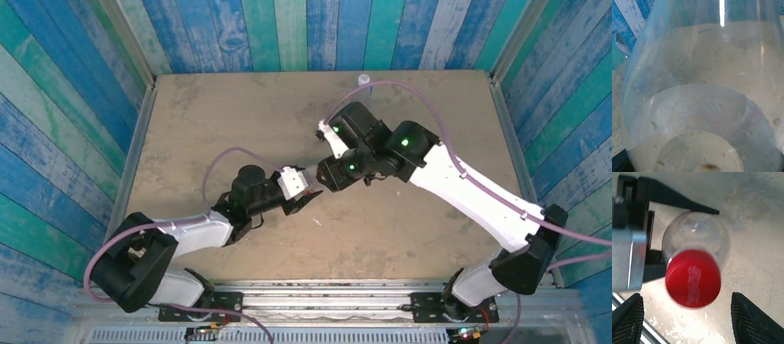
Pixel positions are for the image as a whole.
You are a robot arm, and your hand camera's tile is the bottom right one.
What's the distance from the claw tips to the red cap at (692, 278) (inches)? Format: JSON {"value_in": 0.7}
